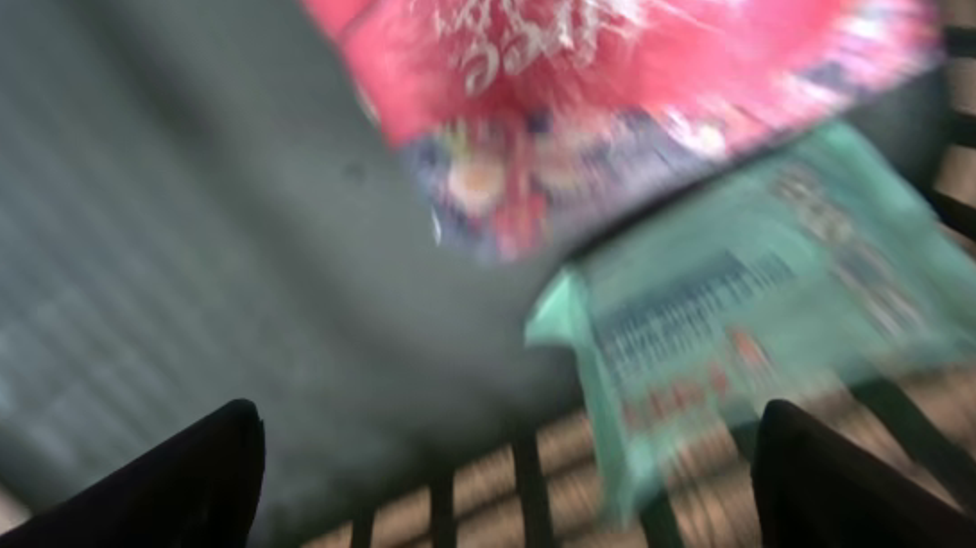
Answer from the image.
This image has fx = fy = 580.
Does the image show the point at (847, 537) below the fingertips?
Yes.
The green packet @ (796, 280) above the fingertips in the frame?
Yes.
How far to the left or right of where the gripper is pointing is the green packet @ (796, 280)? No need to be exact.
Right by 0.09 meters.
